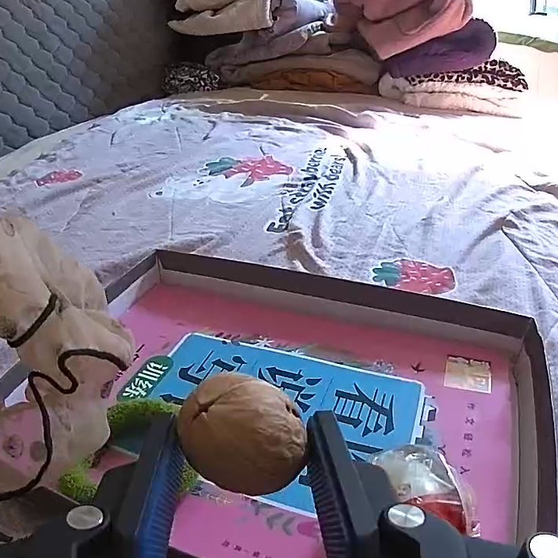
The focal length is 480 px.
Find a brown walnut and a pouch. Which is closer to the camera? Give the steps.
Brown walnut: pixel (242, 432), depth ≈ 10.2 cm
Pouch: pixel (3, 296), depth ≈ 12.6 cm
Depths: 10.2 < 12.6
Answer: brown walnut
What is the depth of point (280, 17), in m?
1.102
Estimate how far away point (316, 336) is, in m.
0.332
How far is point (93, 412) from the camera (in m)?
0.146
